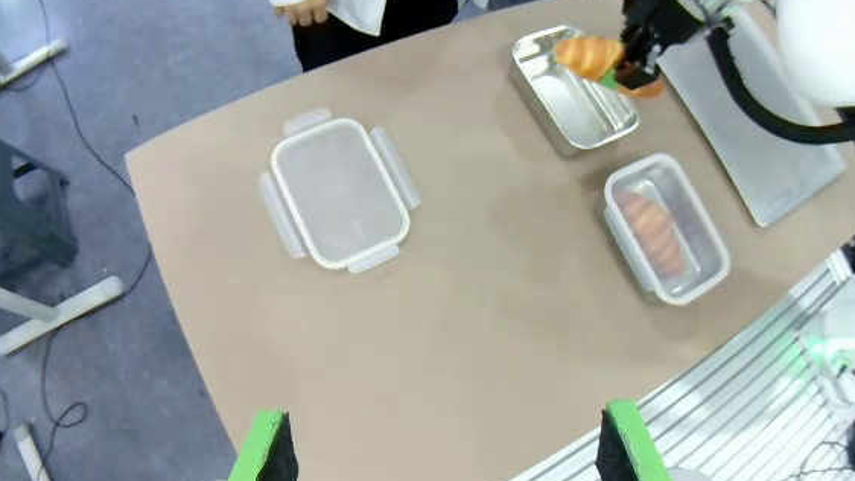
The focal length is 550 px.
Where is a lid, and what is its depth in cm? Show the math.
Location: (344, 201)
Edges: (291, 214), (387, 171)
Size in the image = sqrt((387 - 291)^2 + (214 - 171)^2) = 105 px
Actual size: about 13.3 cm
Depth = focal length * actual size / size in the image = 550 * 13.3 / 105 = 69.7 cm
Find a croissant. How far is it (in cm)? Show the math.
Location: (651, 224)
Edges: (634, 192), (680, 275)
Size in the image = sqrt((680 - 634)^2 + (275 - 192)^2) = 95 px
Actual size: about 13.2 cm
Depth = focal length * actual size / size in the image = 550 * 13.2 / 95 = 76.4 cm
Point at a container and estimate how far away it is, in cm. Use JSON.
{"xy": [654, 175], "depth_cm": 73.5}
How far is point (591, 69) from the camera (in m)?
0.60
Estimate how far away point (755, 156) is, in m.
0.81
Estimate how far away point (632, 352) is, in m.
0.69
